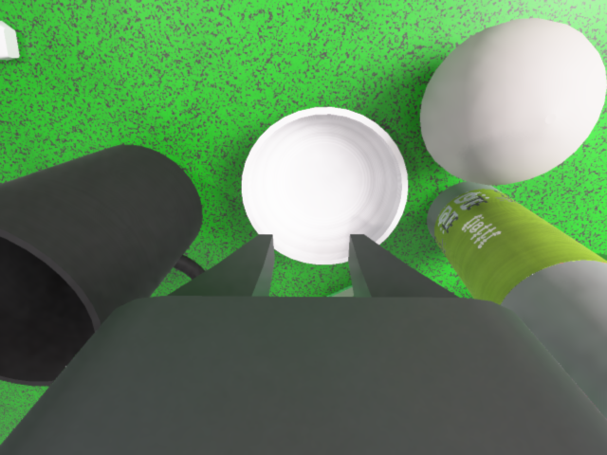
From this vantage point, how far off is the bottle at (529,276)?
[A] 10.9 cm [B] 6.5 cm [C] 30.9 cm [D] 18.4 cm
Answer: A
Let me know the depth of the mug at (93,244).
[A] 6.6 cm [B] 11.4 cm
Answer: B
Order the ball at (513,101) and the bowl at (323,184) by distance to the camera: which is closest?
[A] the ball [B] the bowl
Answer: A
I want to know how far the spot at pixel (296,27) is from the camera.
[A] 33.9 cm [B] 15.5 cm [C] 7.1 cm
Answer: B
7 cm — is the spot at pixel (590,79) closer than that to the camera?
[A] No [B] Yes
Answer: A
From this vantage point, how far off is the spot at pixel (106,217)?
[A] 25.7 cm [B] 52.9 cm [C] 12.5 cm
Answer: C
